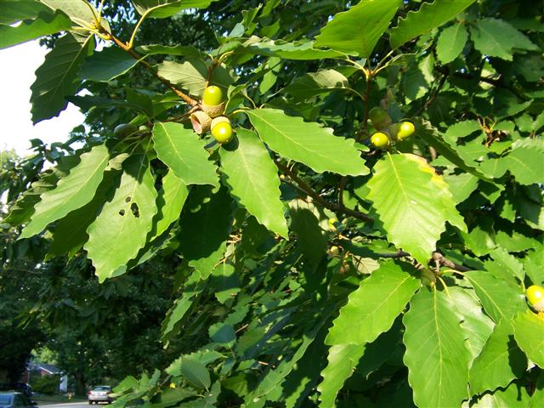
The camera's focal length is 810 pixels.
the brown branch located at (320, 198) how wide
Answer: about 0.8 centimetres
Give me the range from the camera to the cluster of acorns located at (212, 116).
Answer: about 79.8 centimetres
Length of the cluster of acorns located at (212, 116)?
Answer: about 5.5 centimetres
